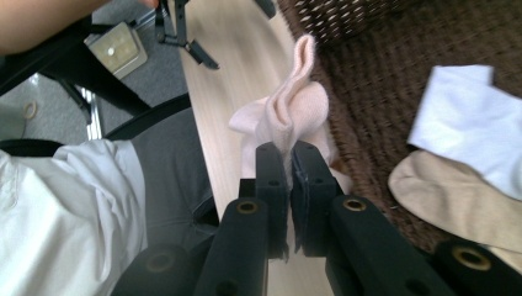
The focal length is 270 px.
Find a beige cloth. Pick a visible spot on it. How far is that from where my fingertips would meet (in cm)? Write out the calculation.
Where the fingertips would meet: at (281, 163), depth ≈ 11.2 cm
Beige cloth: at (437, 188), depth ≈ 24.2 cm
Forward = object depth − fingertip depth = 24.2 − 11.2 = 13.0 cm
Right of the fingertips ≈ 15.2 cm
Down from the fingertips ≈ 3.0 cm
Straight-line distance = √(forward² + right² + down²) = √(13.0² + 15.2² + 3.0²) = 20.2 cm
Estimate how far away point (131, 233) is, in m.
0.40
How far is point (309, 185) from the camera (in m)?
0.08
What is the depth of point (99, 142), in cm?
48.4
